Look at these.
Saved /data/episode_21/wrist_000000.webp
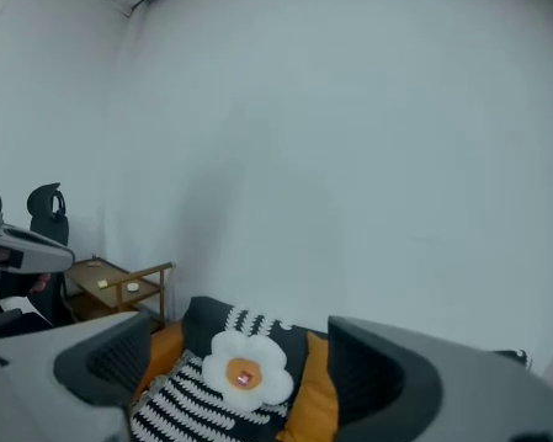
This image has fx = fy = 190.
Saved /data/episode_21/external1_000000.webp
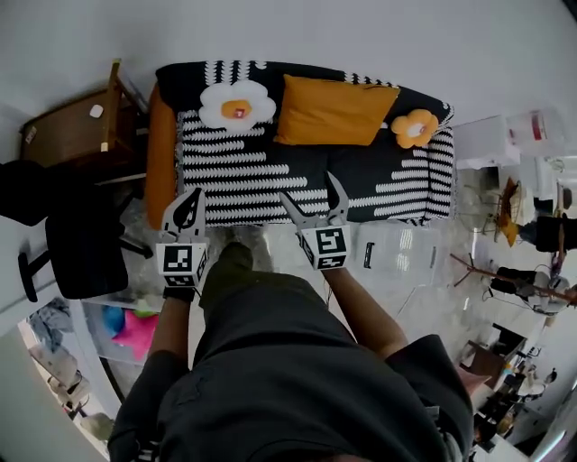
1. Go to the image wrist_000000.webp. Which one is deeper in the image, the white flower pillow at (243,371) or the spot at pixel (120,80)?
the spot at pixel (120,80)
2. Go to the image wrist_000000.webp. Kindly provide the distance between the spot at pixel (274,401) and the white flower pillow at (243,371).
14.9cm
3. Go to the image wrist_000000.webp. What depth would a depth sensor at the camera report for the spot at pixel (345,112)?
58.2cm
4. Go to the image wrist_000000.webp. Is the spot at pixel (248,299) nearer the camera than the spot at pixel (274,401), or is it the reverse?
the spot at pixel (274,401)
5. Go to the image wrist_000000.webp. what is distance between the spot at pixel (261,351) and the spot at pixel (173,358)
37.1cm
